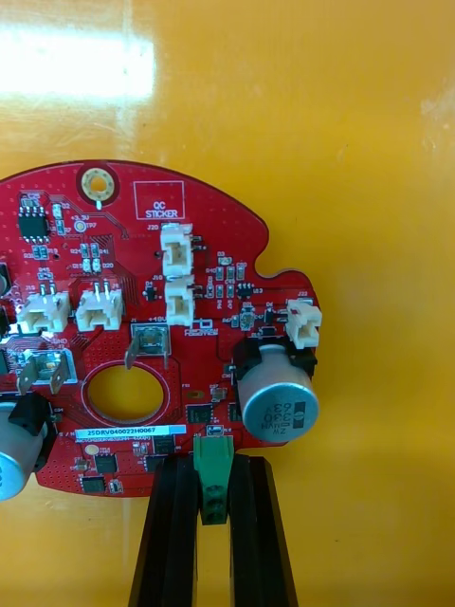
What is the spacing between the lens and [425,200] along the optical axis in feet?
0.288

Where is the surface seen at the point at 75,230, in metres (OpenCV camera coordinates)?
(-0.029, -0.013, 0.074)

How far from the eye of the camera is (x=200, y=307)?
8.3cm

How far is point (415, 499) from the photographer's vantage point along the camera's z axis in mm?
115

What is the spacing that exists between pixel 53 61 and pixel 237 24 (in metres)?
0.039

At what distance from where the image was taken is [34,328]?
77 millimetres

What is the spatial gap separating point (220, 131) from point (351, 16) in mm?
35

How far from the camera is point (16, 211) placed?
2.84 inches

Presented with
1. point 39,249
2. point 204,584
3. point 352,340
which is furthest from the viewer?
point 204,584

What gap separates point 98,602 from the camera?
122 mm

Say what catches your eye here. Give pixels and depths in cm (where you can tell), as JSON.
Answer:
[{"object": "small green connector", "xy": [214, 479]}, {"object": "circuit board", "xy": [143, 285], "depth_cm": 8.0}]

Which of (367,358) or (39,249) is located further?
(367,358)

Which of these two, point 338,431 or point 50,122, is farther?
point 338,431

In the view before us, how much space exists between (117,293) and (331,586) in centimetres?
12.3

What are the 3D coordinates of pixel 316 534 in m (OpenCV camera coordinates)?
(0.031, 0.076, 0.117)

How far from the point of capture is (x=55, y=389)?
0.281ft

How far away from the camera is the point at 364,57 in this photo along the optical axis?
7.8 cm
